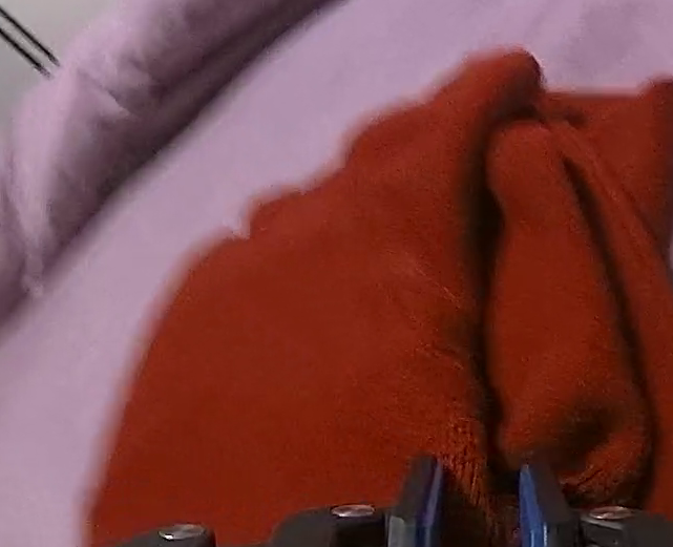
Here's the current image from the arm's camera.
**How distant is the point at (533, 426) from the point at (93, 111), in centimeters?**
88.2 cm

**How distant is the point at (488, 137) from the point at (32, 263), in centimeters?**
97.0 cm

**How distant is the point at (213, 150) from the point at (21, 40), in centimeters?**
198.6 cm

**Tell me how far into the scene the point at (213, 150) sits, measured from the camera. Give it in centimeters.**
75.1 cm

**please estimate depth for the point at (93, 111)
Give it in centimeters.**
93.0 cm

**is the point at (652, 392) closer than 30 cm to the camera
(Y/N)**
Y

